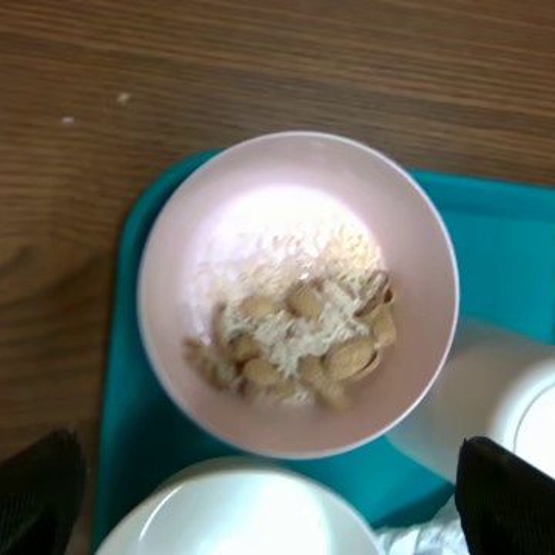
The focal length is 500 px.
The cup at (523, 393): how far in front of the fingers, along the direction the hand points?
~5.5 cm
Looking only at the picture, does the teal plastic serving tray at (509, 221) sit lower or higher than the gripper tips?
higher
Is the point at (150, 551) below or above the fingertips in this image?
below
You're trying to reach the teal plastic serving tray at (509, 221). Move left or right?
right
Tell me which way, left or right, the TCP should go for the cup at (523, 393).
right
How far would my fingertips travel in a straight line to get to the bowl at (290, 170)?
~12.7 cm
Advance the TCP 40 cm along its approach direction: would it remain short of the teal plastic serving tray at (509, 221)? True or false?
false
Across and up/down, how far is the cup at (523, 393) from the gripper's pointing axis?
right: 8.0 cm, then down: 3.0 cm
